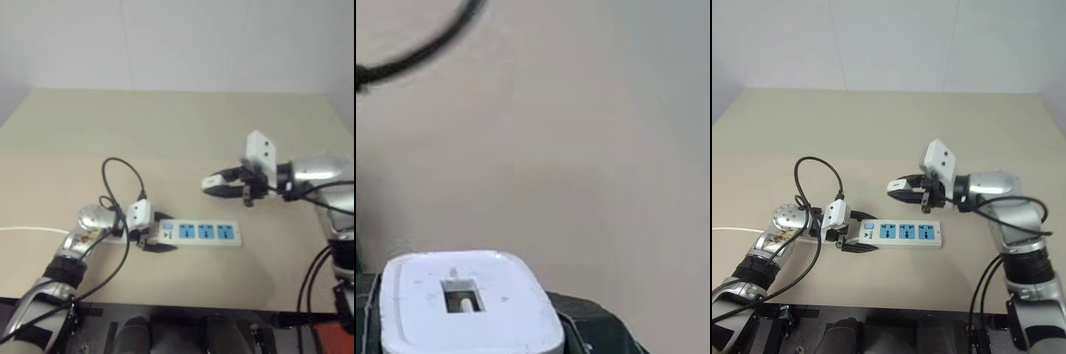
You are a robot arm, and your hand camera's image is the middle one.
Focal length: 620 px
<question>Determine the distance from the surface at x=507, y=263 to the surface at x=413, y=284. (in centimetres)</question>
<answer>~1.5 centimetres</answer>
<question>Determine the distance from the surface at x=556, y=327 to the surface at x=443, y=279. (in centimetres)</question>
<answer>~1.8 centimetres</answer>
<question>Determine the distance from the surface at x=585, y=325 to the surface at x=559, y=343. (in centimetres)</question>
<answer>~0.8 centimetres</answer>
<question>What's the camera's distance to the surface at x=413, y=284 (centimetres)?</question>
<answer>~8.2 centimetres</answer>
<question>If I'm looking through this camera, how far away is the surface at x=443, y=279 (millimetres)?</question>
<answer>~83 millimetres</answer>
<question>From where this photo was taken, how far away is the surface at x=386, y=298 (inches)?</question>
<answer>~3.0 inches</answer>
